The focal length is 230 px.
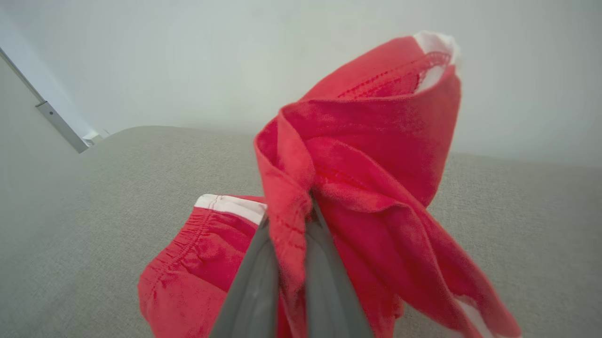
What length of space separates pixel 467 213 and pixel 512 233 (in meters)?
0.032

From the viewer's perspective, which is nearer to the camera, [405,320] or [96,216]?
[405,320]

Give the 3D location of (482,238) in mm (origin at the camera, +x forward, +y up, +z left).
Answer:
(165, -51, -135)

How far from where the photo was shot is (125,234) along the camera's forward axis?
7.11 inches

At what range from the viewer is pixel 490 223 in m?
0.174

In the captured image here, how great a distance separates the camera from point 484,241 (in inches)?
6.43

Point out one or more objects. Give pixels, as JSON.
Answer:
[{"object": "red fabric", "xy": [357, 154]}]

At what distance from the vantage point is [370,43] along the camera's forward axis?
35.1 cm

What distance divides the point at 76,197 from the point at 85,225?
0.045 meters

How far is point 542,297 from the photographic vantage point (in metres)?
0.133

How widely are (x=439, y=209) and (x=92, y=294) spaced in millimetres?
265

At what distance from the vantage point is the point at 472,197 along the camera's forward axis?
193mm

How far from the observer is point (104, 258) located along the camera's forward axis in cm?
16.7

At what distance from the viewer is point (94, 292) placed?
0.499 feet

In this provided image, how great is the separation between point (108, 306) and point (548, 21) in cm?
50.4

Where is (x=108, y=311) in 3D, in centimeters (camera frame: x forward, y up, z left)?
(14.3, -9.3, 12.3)
